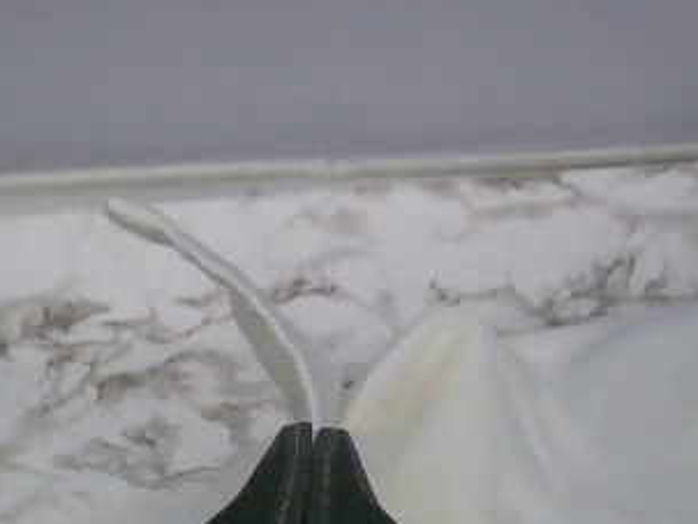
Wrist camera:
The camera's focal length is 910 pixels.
Q1. what is distance of the spot at pixel column 52, row 121 to the camera
(in cm)
A1. Around 55.7cm.

Q2. Is the spot at pixel column 82, row 77 nearer to the camera than the spot at pixel column 537, row 234, or the other way round?
A2. The spot at pixel column 82, row 77.

Q3. Please tell me the depth of the spot at pixel column 470, row 287 as seen from the camera. (in cm)
A3. Around 59.9cm.

Q4. Estimate how far from the lens the spot at pixel column 225, row 135 is. (in cm)
A4. Around 60.0cm.

Q5. i need the depth for the spot at pixel column 58, row 352
(in cm)
A5. Around 53.7cm.

Q6. Work out how far the spot at pixel column 537, row 234 is from the spot at pixel column 63, row 478. (in cm)
A6. Around 34.6cm.

